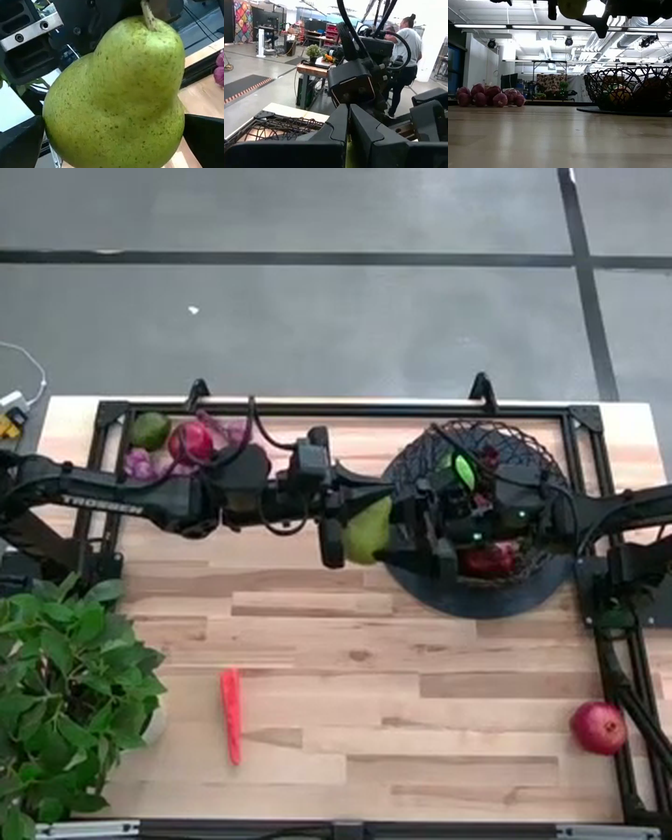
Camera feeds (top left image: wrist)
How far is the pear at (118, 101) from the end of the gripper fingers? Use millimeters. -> About 31 mm from the pear at (118, 101).
